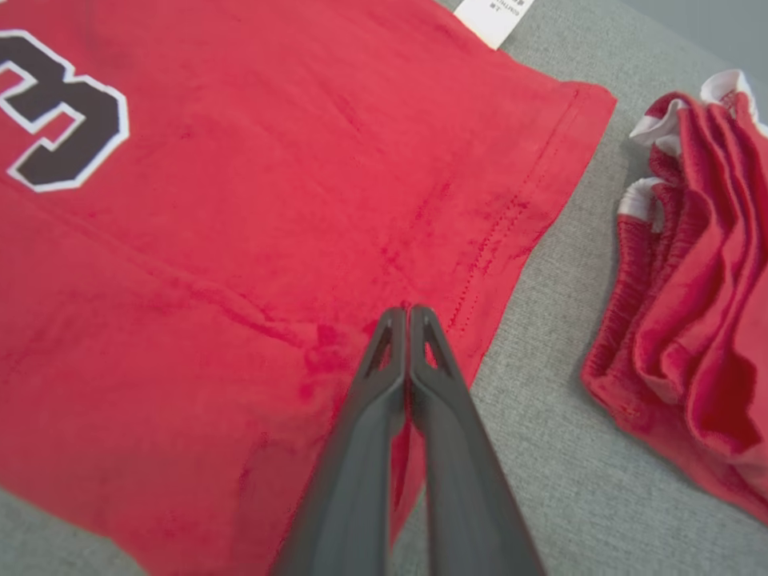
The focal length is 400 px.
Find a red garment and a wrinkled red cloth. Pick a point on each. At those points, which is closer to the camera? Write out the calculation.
Red garment: at (302, 165), depth ~ 14.5 cm
Wrinkled red cloth: at (742, 370), depth ~ 10.4 cm
Compare the depths: 10.4 < 14.5
Answer: wrinkled red cloth
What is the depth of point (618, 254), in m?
0.165
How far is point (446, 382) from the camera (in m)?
0.079
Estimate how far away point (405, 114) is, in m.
0.159
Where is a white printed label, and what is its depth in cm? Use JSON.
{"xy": [479, 21], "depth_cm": 18.0}
